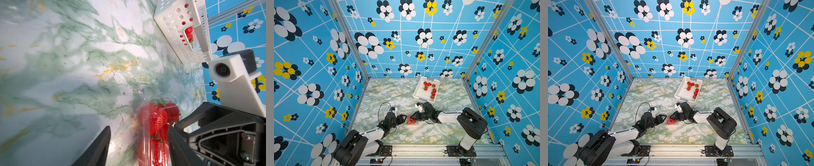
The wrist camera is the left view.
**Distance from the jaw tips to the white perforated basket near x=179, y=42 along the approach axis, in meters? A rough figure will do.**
Approx. 0.20 meters.

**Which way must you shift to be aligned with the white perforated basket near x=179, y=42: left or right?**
Right.

